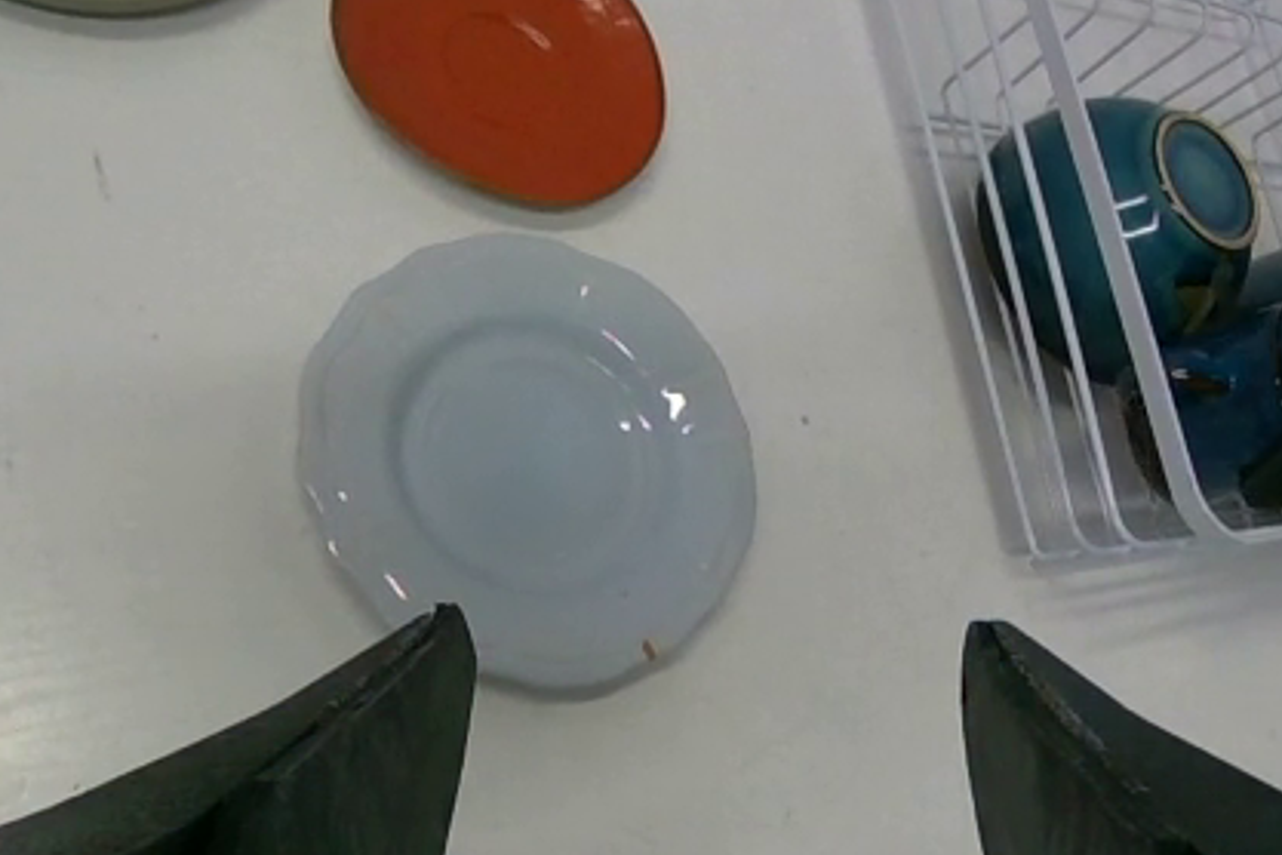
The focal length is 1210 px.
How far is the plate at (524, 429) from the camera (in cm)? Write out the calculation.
Real size ≈ 15.5 cm
Opposite edges: (314, 349), (738, 561)
Size in pixels = √((738 - 314)² + (561 - 349)²) = 474 px
Distance from the camera = focal length · real size / size in pixels = 1210 · 15.5 / 474 = 39.6 cm
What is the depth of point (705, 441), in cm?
43.0
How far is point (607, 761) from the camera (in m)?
0.38
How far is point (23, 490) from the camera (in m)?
0.32
